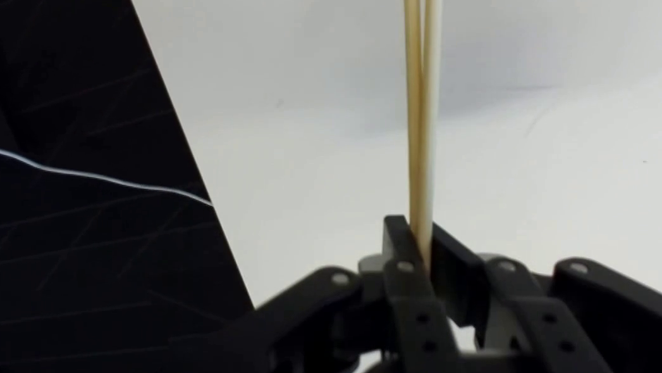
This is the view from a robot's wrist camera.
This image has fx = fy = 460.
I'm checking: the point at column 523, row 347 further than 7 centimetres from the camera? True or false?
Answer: True
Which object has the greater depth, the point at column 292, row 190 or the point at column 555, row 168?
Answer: point at column 292, row 190
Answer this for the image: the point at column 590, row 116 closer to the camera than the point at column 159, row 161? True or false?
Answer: True
